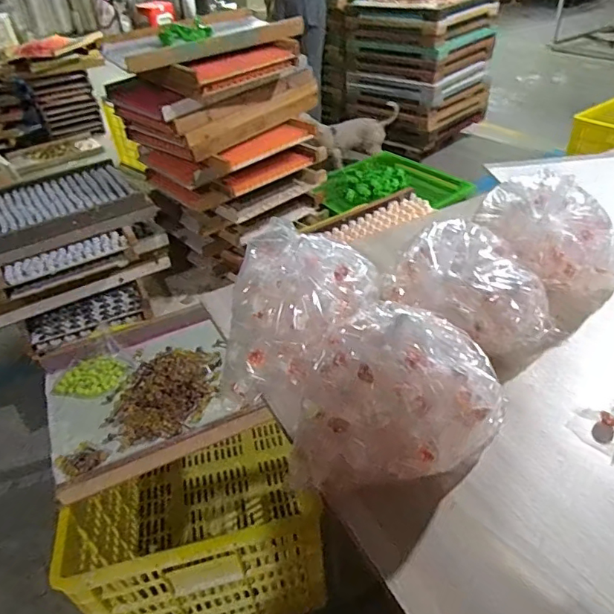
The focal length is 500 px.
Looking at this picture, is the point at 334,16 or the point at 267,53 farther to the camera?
the point at 334,16

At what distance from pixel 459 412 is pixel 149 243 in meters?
1.223

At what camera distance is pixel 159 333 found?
1167 mm

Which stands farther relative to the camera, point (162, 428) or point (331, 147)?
point (331, 147)

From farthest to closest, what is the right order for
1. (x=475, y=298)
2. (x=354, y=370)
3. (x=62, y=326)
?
(x=62, y=326) → (x=475, y=298) → (x=354, y=370)

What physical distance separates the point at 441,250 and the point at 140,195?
1.086 metres

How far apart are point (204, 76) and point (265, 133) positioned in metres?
0.298

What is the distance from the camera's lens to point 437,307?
57.4cm

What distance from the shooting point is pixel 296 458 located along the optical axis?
505mm

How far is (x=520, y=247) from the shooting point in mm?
681

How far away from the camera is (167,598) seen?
879 millimetres

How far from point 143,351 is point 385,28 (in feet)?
6.504

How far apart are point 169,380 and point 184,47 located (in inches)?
41.08

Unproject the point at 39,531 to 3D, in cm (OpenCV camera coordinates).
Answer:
(-60.8, 50.9, 112.4)

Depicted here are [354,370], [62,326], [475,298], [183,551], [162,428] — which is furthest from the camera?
[62,326]

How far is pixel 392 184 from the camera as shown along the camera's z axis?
2.086 meters

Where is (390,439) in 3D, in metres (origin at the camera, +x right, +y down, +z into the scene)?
(0.080, 0.127, 0.475)

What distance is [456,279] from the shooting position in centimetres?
56.7

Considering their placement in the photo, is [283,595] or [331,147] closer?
[283,595]

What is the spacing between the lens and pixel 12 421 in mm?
1379

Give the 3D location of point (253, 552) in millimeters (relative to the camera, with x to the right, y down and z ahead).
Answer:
(-93, 423, 853)

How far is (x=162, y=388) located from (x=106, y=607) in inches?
15.34

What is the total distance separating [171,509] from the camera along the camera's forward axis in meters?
1.210
